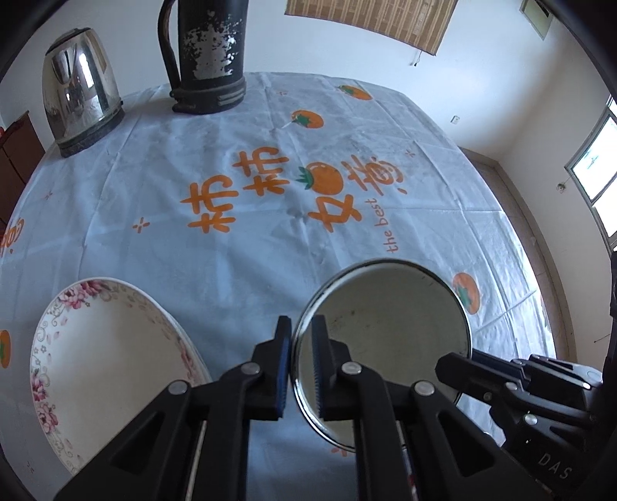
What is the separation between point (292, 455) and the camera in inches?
5.42

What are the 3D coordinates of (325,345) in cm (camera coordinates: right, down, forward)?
(1.0, 3.4, 9.3)

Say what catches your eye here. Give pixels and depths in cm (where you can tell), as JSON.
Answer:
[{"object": "tablecloth", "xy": [270, 216], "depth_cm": 23.2}, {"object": "black thermos", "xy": [208, 54]}, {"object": "steel kettle", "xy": [81, 108]}, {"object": "white enamel bowl", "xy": [393, 339], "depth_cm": 14.2}]

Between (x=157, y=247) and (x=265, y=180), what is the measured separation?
13.8 centimetres

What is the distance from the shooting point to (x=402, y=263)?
0.130 meters

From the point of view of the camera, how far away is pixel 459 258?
254 mm

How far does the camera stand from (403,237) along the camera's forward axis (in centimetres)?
25.0

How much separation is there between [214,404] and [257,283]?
14.2cm

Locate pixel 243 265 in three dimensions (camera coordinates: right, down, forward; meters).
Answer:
(-0.051, 0.001, 0.203)

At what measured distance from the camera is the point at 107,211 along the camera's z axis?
0.203 meters

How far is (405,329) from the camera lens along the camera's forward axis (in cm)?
14.0

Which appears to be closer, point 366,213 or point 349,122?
point 366,213

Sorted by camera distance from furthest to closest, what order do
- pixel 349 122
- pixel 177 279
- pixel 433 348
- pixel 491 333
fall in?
pixel 349 122, pixel 491 333, pixel 177 279, pixel 433 348

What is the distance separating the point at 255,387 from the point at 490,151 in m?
3.488

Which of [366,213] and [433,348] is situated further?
[366,213]

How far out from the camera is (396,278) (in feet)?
0.441

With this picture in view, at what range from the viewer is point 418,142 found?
0.372 metres

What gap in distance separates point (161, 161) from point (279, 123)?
184 mm
